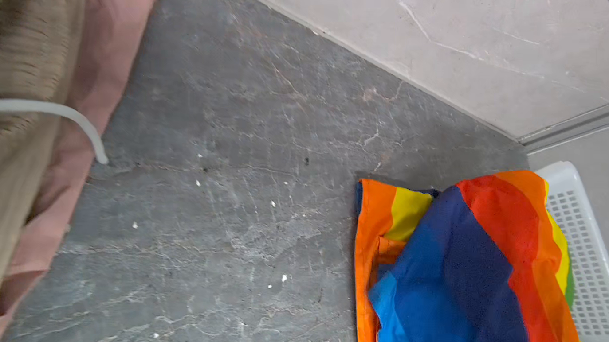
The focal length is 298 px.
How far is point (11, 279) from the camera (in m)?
0.176
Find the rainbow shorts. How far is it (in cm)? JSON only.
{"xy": [451, 282], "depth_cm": 34.2}
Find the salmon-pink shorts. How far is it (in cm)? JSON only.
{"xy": [114, 20], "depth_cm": 22.8}
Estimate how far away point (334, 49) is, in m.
0.399
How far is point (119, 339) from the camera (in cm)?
20.9
